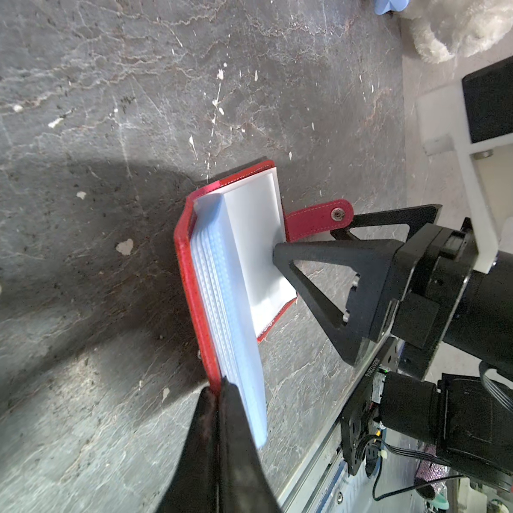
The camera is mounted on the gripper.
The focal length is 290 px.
Along its own axes, the gripper should go toward the red cover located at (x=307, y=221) by 2.7 inches right and 0.1 inches up.
The approach-axis offset between the TCP and the red cover is 5.6 inches.
